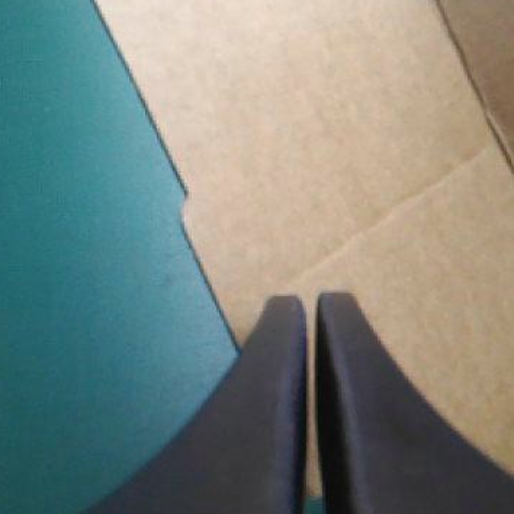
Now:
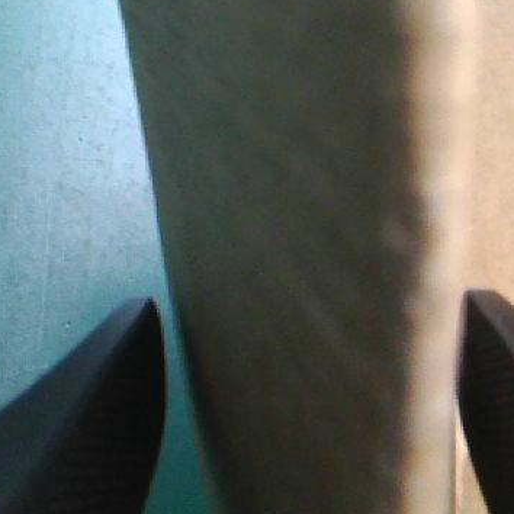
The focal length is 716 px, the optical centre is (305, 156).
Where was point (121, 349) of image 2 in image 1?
on the gripper
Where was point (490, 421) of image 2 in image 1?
on the gripper
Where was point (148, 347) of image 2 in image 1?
on the gripper
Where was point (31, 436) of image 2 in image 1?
on the gripper
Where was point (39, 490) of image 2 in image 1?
on the gripper
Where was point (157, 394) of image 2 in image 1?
on the gripper
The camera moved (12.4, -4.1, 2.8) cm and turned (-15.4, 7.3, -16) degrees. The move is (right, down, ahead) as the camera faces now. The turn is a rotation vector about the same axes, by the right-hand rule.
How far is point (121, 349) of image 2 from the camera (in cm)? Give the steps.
Same point in image 1: it moves with the camera, so can't triangulate
Depth by eye ≈ 9.7 cm
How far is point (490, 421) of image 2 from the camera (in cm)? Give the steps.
Same point in image 1: it moves with the camera, so can't triangulate
Depth by eye ≈ 10.2 cm
